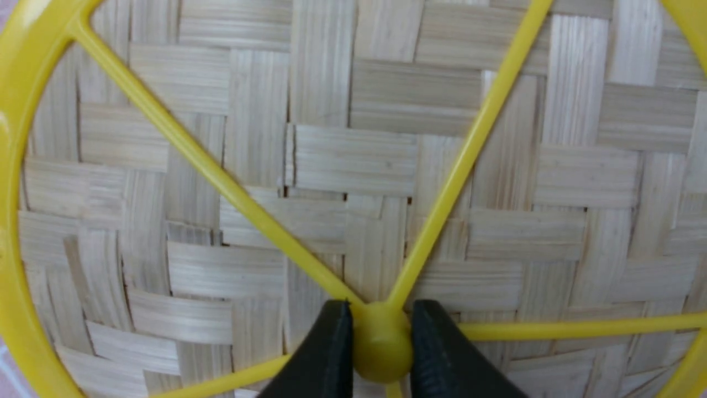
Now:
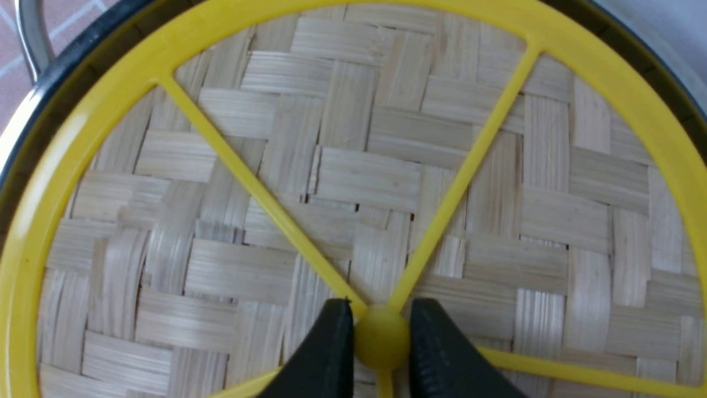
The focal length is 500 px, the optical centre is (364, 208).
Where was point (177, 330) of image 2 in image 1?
moved
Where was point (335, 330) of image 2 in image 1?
on the gripper
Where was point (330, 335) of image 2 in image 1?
on the gripper
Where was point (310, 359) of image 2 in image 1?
on the gripper
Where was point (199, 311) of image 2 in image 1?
moved
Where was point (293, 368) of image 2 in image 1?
on the gripper
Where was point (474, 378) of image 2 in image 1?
on the gripper
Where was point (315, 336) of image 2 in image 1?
on the gripper
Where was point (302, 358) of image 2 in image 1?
on the gripper
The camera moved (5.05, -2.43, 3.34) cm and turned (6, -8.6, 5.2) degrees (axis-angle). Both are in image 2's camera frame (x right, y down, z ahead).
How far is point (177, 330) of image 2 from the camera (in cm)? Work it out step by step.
In image 1: it moved, so can't triangulate
Depth by eye ≈ 11.0 cm
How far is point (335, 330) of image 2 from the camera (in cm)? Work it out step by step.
In image 1: it moves with the camera, so can't triangulate
Depth by eye ≈ 9.8 cm
